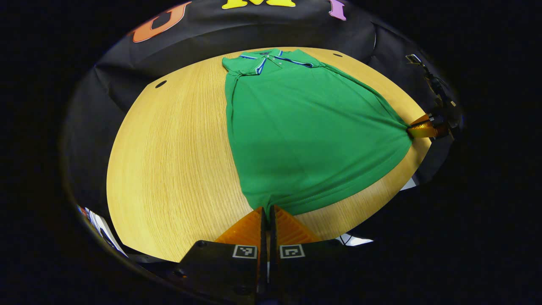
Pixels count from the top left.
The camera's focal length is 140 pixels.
- Using depth, how far is the spot at [294, 92] from the spot at [371, 180]?
1. 20.6 cm
2. 37.7 cm
- 1. 20.6 cm
- Using depth, how far is the spot at [318, 61] from the spot at [355, 122]?
1. 30.4 cm
2. 17.9 cm
- 1. 30.4 cm
- Using depth, how far is the spot at [167, 209] from the spot at [368, 176]?
1. 54.1 cm
2. 28.0 cm
- 2. 28.0 cm
